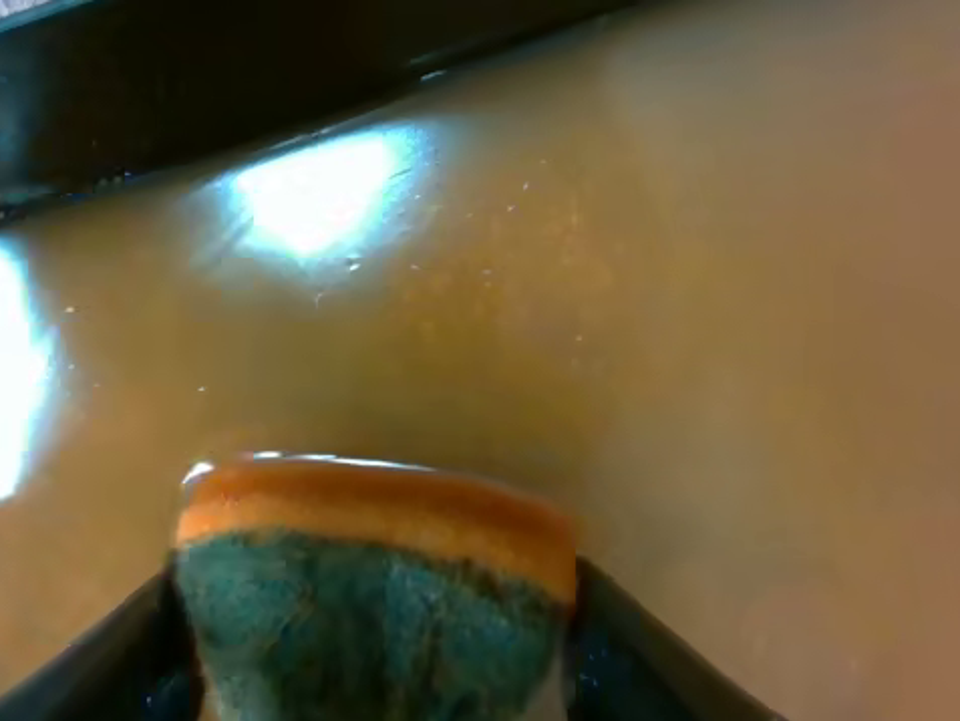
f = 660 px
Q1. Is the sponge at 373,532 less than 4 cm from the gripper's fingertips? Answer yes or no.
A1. Yes

